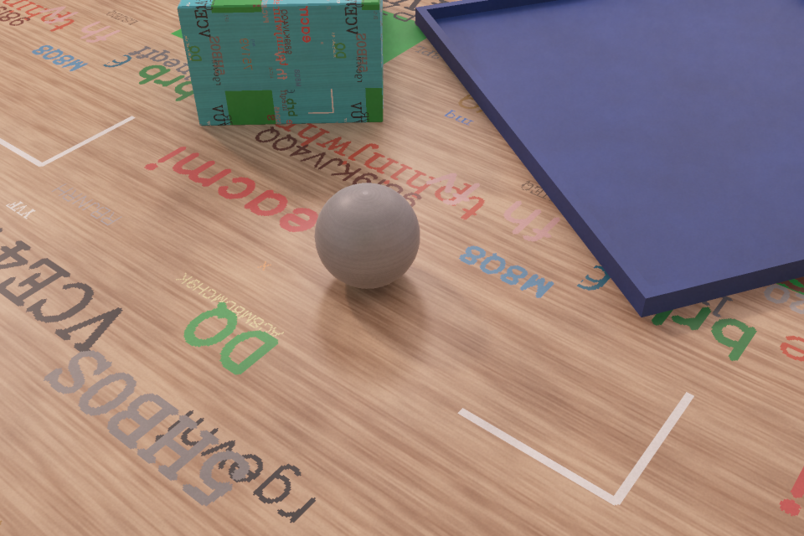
camera proximity the spot at pixel (x=359, y=74) vs the ball at (x=367, y=235): the ball at (x=367, y=235)
farther from camera (the spot at pixel (x=158, y=365) vs the spot at pixel (x=433, y=90)): the spot at pixel (x=433, y=90)
nearer item, the spot at pixel (x=726, y=255) vs the spot at pixel (x=295, y=48): the spot at pixel (x=726, y=255)
dist the ball at (x=367, y=235) to the spot at pixel (x=553, y=282): 84 mm
the spot at pixel (x=553, y=282) observed depth: 357 mm
Euclidean the spot at pixel (x=433, y=90)–the spot at pixel (x=359, y=74): 58 mm
the spot at pixel (x=730, y=286) z-depth: 346 mm
